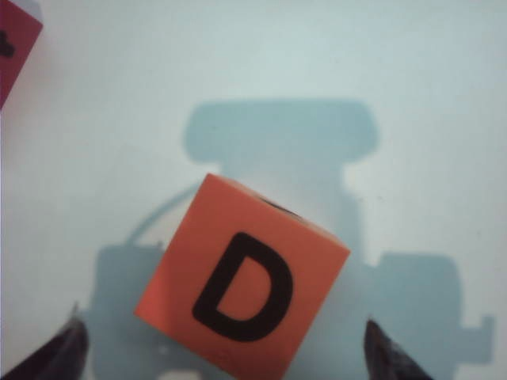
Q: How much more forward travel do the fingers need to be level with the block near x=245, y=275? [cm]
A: 1.9 centimeters
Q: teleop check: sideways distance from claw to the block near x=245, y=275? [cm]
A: 0.5 centimeters to the right
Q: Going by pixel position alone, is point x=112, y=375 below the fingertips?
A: yes
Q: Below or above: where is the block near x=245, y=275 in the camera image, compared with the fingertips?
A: above
